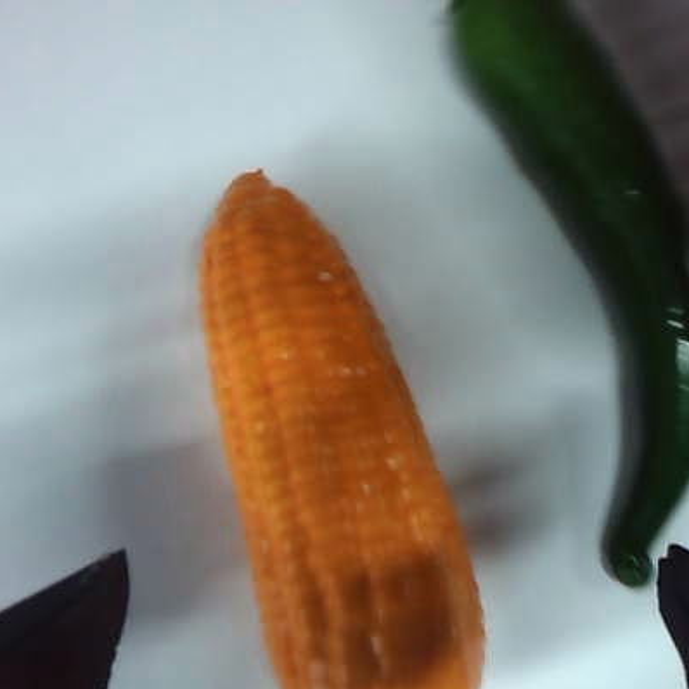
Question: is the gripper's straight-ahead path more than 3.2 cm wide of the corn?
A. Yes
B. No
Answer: B. No

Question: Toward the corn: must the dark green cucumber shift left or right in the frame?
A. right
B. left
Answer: B. left

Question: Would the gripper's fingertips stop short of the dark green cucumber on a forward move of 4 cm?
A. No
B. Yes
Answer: B. Yes

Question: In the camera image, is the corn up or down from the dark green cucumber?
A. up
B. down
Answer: B. down

